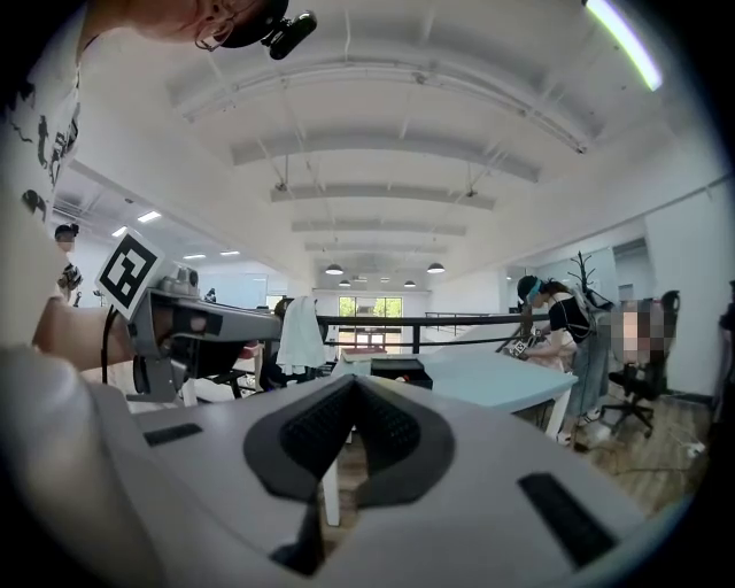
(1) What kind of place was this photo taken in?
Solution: It was taken in a large, bright indoor workspace with a high white ceiling.
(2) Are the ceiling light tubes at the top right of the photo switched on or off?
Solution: Switched on
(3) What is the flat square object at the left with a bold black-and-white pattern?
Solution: It is a fiducial marker, a printed tag that cameras can track.
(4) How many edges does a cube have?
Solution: Twelve edges
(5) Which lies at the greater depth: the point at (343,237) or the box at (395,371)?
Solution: point at (343,237)
